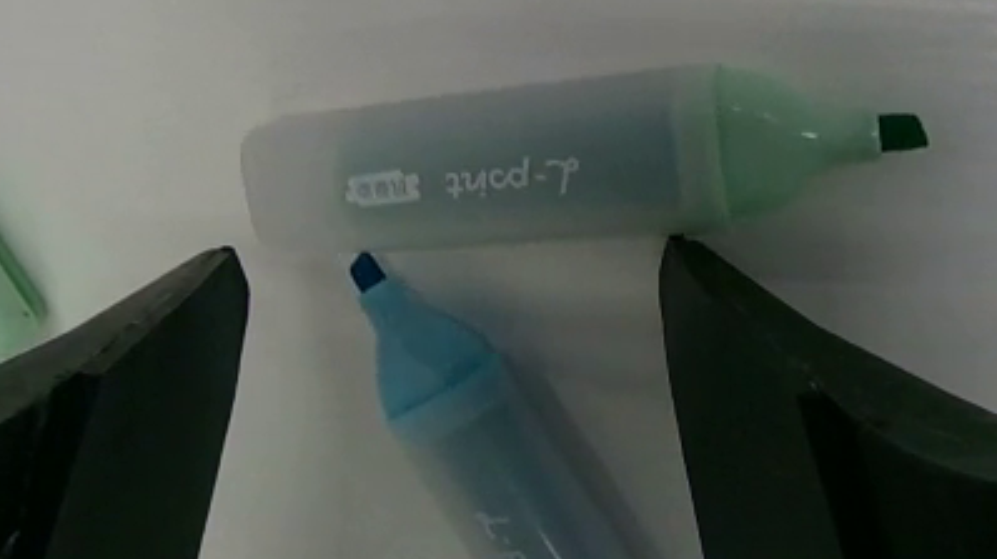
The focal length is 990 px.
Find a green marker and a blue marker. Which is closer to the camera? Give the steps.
Green marker: at (685, 146), depth: about 13.9 cm
Blue marker: at (527, 520), depth: about 15.9 cm
Comparison: 13.9 < 15.9
Answer: green marker
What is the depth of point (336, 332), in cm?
17.9
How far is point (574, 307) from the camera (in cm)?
15.9
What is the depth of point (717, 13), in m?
0.142
